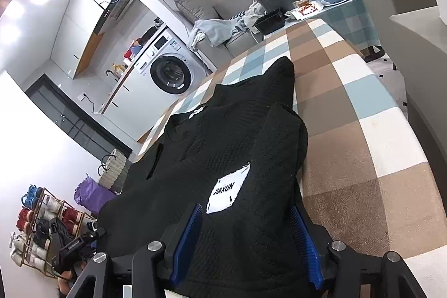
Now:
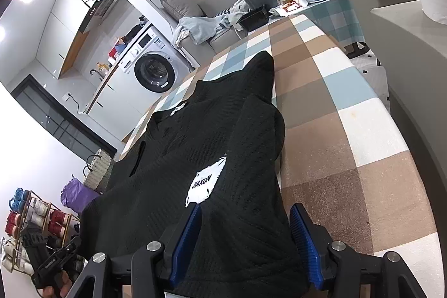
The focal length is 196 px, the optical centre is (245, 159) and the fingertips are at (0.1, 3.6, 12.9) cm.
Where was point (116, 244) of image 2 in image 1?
[133, 245]
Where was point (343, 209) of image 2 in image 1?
[363, 219]
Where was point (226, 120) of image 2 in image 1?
[248, 127]
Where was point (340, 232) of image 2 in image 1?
[360, 242]
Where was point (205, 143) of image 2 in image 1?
[227, 150]
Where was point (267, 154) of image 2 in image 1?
[290, 163]
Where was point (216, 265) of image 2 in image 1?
[235, 273]
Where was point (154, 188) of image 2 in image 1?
[173, 192]
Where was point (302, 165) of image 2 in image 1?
[324, 175]
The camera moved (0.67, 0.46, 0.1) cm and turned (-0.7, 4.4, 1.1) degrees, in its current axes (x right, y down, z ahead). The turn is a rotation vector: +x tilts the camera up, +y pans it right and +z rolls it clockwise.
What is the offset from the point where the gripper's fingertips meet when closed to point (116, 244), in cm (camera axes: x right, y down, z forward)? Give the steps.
Match in image 1: (133, 245)
Lens distortion: too large to triangulate
Depth ~ 24.9 cm
Right of the camera ~ -21.2 cm
Down from the camera ~ 14.0 cm
From the fingertips = (right, down, depth) - fingertips = (-21.2, 14.0, 24.9) - (0.1, 3.6, 12.9) = (-21.3, 10.4, 12.0) cm
Would closing now pinch that exact spot? no
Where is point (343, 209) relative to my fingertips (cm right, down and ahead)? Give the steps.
Match in image 1: (363, 219)
Lens distortion: too large to triangulate
Depth ~ 11.9 cm
Right of the camera ~ 6.7 cm
Down from the camera ~ 3.5 cm
From the fingertips = (right, down, depth) - fingertips = (6.7, 3.5, 11.9) - (0.1, 3.6, 12.9) = (6.6, -0.1, -1.0) cm
Would closing now pinch that exact spot? no
